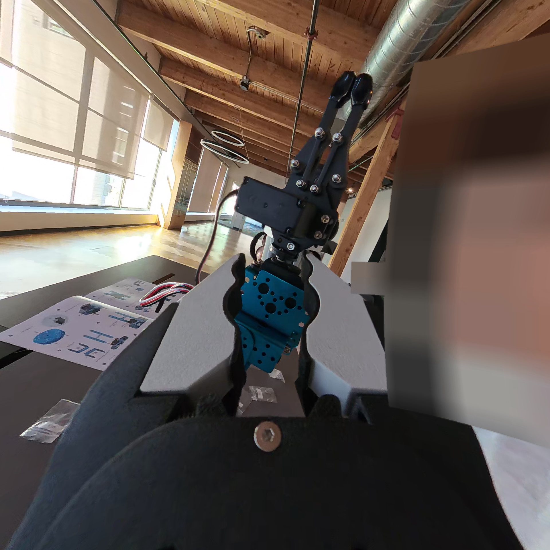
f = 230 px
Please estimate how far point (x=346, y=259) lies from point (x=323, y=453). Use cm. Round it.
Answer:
About 304 cm, straight-line.
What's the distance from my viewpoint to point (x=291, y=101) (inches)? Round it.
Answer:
Point (x=291, y=101) sits about 172 in away.
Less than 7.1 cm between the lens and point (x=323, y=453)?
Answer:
yes
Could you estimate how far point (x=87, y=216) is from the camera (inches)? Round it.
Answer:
The depth is 160 in.
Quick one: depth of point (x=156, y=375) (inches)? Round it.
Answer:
Depth: 3 in.
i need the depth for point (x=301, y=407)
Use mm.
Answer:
Somewhere near 512 mm.
